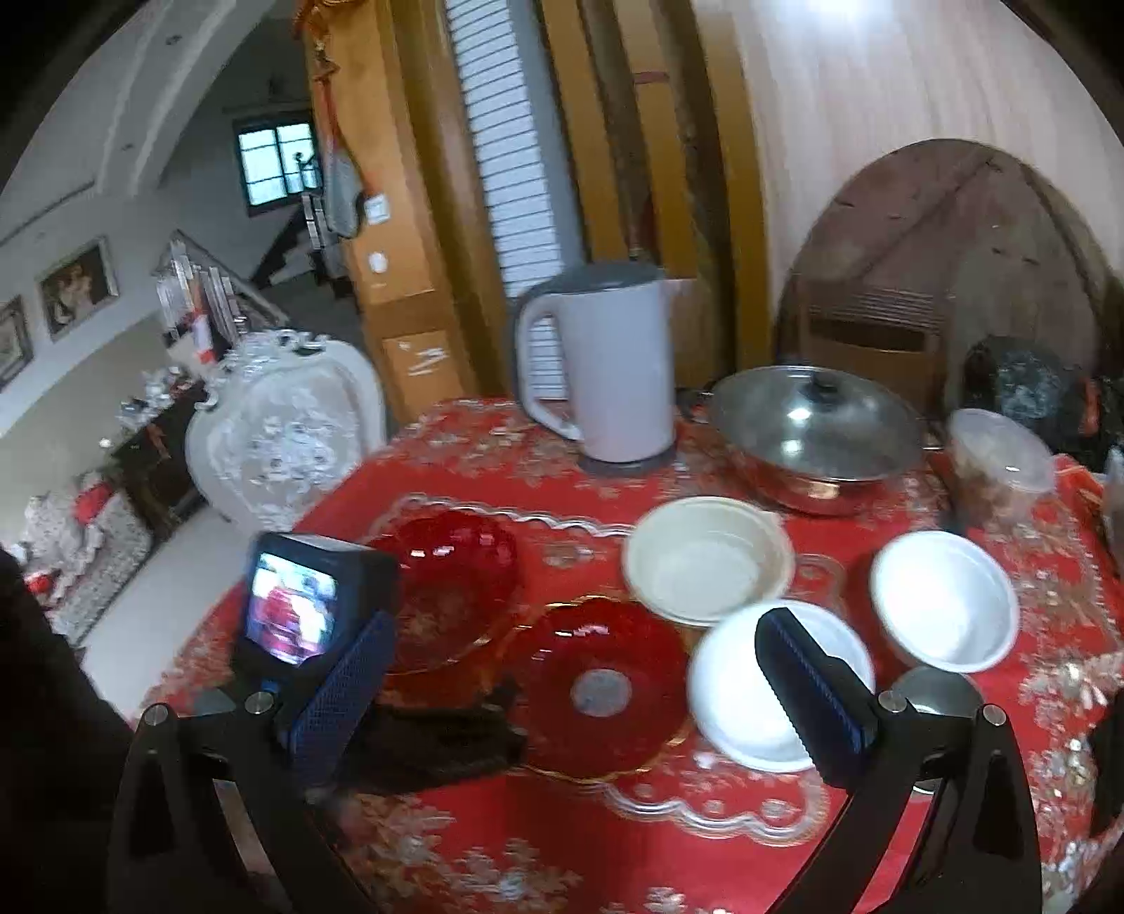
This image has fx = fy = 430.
the way the pot at 817,439 has to move sideways to be horizontally centred in the shot: left.
Relative to the white plate at 735,709, the pot at 817,439 is, in the camera's directions, 20.2cm to the right, 22.1cm up and 23.5cm forward.
The vertical direction in the picture that takes the red plate at 598,671 to the pot at 817,439 is up.
